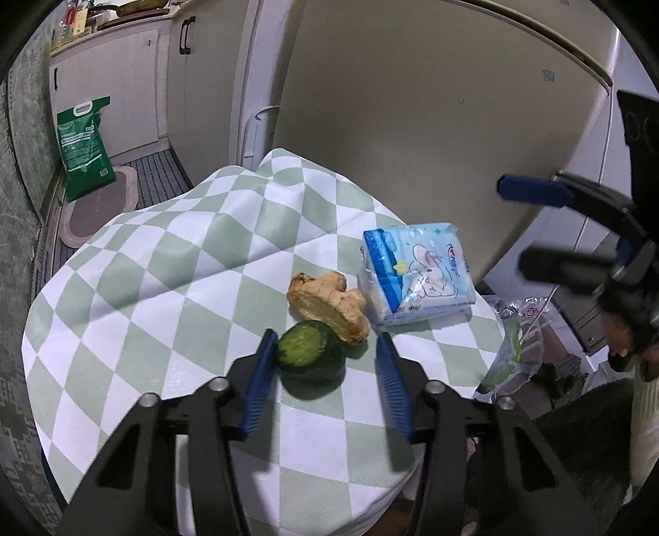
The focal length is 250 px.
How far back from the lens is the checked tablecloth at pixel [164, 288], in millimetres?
120 millimetres
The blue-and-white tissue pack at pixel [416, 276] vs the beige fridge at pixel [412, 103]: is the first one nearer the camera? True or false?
True
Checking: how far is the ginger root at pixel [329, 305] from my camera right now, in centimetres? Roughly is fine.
12 centimetres
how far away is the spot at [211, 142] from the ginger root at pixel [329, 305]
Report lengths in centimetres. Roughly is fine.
56 centimetres
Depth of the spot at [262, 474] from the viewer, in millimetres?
79 millimetres
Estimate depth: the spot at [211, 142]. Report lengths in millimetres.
493 millimetres
